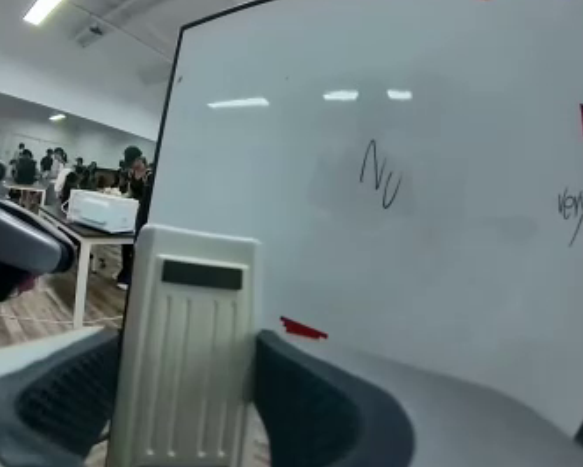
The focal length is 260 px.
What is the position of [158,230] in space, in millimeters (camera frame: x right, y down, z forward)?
(-50, 0, 93)

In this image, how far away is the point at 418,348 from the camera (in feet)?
1.632

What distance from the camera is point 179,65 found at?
71.1 centimetres

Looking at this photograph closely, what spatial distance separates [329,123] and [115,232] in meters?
1.702

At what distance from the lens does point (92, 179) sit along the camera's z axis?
2.632m

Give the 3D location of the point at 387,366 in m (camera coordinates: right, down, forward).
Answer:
(0.192, 0.249, 0.514)

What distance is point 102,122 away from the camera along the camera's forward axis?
3.594 metres

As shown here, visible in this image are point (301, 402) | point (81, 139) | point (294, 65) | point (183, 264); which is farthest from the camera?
point (81, 139)

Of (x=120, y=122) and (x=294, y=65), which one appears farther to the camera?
(x=120, y=122)

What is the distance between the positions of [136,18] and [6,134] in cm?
313.2

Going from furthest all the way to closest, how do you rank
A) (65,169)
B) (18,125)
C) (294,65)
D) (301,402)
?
(18,125), (65,169), (294,65), (301,402)

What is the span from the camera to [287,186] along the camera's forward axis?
59.1 centimetres

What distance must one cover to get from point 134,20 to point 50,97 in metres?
1.873

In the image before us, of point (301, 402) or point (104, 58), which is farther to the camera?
point (104, 58)

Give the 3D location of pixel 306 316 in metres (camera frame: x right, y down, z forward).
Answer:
(0.035, 0.173, 0.574)

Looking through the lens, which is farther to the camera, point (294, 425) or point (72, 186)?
point (72, 186)

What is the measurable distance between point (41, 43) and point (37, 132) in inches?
65.17

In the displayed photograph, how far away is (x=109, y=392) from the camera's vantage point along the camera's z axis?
7.1 centimetres

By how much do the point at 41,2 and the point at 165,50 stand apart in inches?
93.96

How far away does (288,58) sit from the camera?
0.584 m

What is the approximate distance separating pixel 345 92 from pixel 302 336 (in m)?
0.518

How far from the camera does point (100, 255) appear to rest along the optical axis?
272.3cm

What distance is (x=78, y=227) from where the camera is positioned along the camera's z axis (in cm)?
145.9
